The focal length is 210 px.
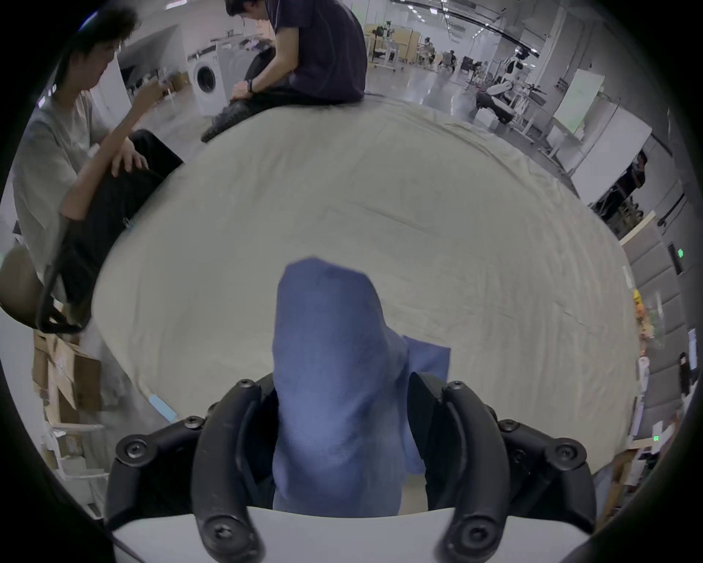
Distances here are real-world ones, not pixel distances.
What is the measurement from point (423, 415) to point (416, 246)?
25.6cm

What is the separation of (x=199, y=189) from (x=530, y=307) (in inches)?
26.33

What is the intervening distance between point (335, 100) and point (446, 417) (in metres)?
0.86

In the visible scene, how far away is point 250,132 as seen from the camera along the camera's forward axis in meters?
0.44

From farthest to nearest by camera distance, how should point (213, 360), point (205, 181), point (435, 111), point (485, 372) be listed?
point (435, 111), point (205, 181), point (485, 372), point (213, 360)

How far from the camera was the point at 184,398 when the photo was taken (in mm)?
175

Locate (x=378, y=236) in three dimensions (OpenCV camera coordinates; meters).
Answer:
(0.041, -0.069, 0.308)

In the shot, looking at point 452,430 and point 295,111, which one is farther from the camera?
point 295,111

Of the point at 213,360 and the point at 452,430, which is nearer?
the point at 452,430

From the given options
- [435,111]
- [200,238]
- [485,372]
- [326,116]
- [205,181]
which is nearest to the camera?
[485,372]

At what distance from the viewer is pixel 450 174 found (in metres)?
0.40

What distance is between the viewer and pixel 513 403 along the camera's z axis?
0.688 ft

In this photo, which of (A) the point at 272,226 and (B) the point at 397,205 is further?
(B) the point at 397,205

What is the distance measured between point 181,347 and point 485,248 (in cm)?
49.2

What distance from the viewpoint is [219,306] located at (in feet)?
0.75

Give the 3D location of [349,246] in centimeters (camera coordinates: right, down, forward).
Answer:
(-0.4, -5.2, 29.7)

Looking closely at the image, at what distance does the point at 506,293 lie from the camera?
0.28 meters

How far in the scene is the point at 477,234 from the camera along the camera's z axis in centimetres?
33.0

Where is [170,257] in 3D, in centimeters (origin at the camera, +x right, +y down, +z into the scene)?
(-29.8, -4.1, 25.5)

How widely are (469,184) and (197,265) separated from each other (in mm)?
555

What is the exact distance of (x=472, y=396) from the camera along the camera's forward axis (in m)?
0.07

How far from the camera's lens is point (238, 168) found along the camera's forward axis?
1.155 ft

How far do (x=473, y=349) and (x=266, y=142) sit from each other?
1.974 ft
